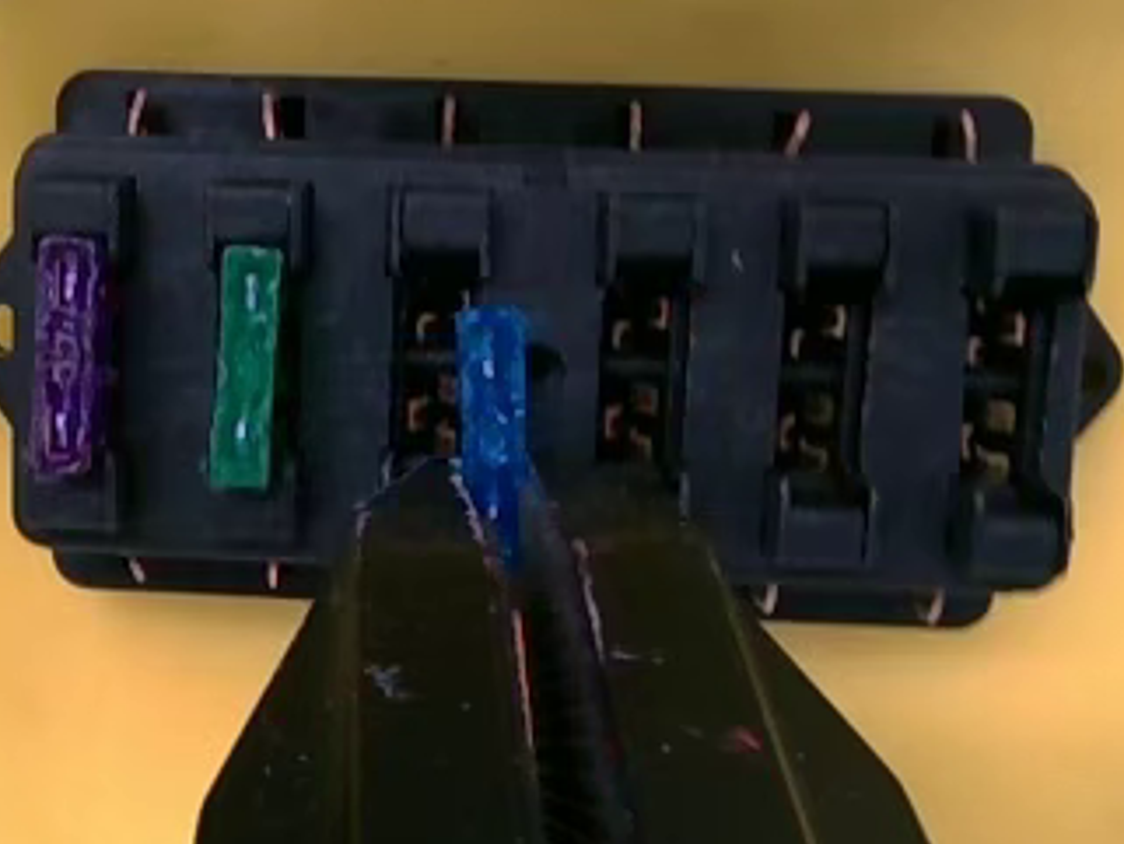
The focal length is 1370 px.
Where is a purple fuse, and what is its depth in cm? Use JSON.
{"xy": [75, 348], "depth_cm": 11.5}
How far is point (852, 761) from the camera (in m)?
0.068
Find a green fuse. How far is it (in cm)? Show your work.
Pixel: (246, 369)
Endpoints: (240, 489), (252, 248)
Size in pixels = sqrt((252 - 240)^2 + (489 - 248)^2) = 241 px
Physical size ≈ 2.0 cm
Depth = focal length * physical size / size in pixels = 1370 * 2.0 / 241 = 11.4 cm
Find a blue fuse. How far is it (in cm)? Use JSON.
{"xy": [495, 393], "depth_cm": 10.6}
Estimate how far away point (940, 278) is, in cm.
11.2
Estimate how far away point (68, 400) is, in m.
0.115
